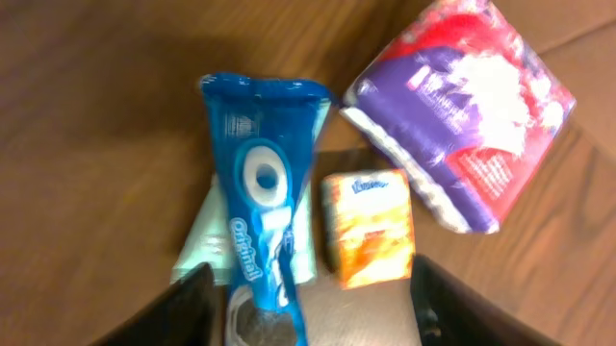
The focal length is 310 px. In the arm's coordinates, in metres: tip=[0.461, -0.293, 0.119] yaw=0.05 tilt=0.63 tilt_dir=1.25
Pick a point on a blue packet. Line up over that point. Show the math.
Blue packet: at (266, 111)
Spot straight below the gripper: (272, 259)
Error right in the image ≈ -0.005 m
Error up in the image ≈ 0.073 m
Image right, in the arm's axes = (cos(yaw), sin(yaw)) = (cos(0.05), sin(0.05)) = (0.999, 0.050)
Image up, in the arm's axes = (-sin(yaw), cos(yaw)) = (-0.050, 0.999)
Move = error right * image right + error up * image up = -0.005 * (0.999, 0.050) + 0.073 * (-0.050, 0.999) = (-0.009, 0.073) m
Goal = tip + move = (0.461, -0.293) + (-0.009, 0.073) = (0.452, -0.220) m
Length of the move = sqrt((-0.009)^2 + 0.073^2) = 0.074 m
Lined up to begin with (within 0.02 m)? 0.074 >= 0.02, so no
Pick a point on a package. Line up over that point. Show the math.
Package: at (460, 105)
Spot straight below the gripper: (272, 259)
Error right in the image ≈ 0.117 m
Error up in the image ≈ 0.091 m
Image right, in the arm's axes = (cos(yaw), sin(yaw)) = (cos(0.05), sin(0.05)) = (0.999, 0.050)
Image up, in the arm's axes = (-sin(yaw), cos(yaw)) = (-0.050, 0.999)
Move = error right * image right + error up * image up = 0.117 * (0.999, 0.050) + 0.091 * (-0.050, 0.999) = (0.112, 0.097) m
Goal = tip + move = (0.461, -0.293) + (0.112, 0.097) = (0.573, -0.196) m
Length of the move = sqrt(0.112^2 + 0.097^2) = 0.148 m
Lined up to begin with (within 0.02 m)? 0.148 >= 0.02, so no
